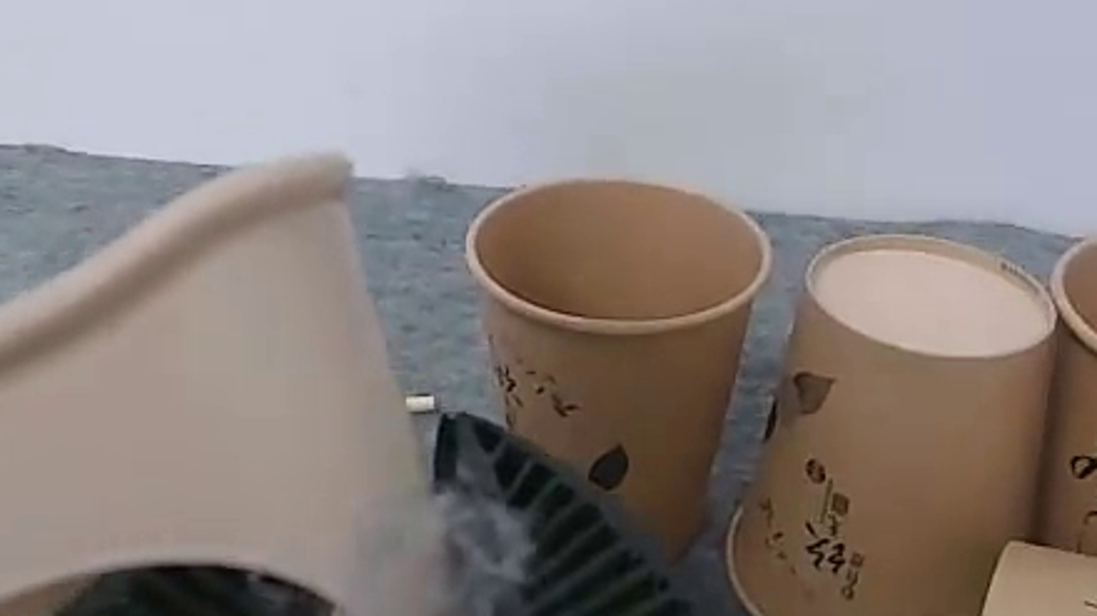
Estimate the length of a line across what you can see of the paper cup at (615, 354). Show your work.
Actual size ≈ 6.0 cm
Endpoints: (484, 320), (730, 385)
Size in the image = √((730 − 484)² + (385 − 320)²) = 254 px
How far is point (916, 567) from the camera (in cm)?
24.7
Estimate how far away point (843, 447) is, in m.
0.25
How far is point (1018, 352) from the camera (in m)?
0.24
